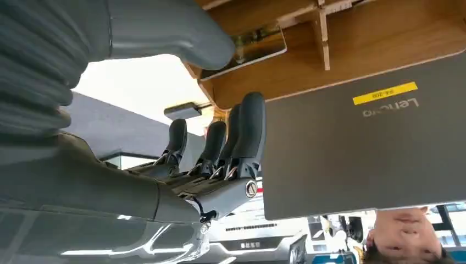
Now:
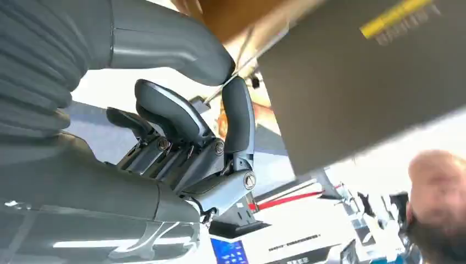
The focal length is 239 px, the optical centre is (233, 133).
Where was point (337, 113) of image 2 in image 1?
[313, 170]
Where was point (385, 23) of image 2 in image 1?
[373, 99]
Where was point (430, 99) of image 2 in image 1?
[389, 184]
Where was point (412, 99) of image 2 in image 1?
[376, 180]
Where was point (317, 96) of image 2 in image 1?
[300, 147]
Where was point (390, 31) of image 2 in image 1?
[376, 108]
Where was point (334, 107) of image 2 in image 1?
[312, 163]
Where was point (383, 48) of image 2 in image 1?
[366, 122]
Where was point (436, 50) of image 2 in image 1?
[405, 141]
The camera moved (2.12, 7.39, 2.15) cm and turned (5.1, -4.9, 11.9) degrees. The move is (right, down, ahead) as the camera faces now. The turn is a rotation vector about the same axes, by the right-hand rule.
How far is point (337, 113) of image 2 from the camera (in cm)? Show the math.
Match in image 1: (313, 170)
Lens distortion: small
Without the rotation = (313, 170) rotated by (-5.1, 4.9, -11.9) degrees = (346, 173)
Shift in y = 173 - 113 = 60 px
Pixels from centre = 173 - 133 = 40 px
Depth = (focal length × move down - pixels from centre × move ahead) / shift = (239 × 7.39 - 40 × 2.15) / 60 = (1766.21 - 86) / 60 = 1680.21 / 60 = 28.0 cm
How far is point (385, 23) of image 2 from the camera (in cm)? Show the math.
Match in image 1: (373, 99)
Lens distortion: small
Without the rotation = (373, 99) rotated by (-5.1, 4.9, -11.9) degrees = (391, 88)
Shift in y = 88 - 23 = 65 px
Pixels from centre = 88 - 133 = -45 px
Depth = (focal length × move down - pixels from centre × move ahead) / shift = (239 × 7.39 - (-45) × 2.15) / 65 = (1766.21 - (-96.75)) / 65 = 1862.96 / 65 = 28.7 cm
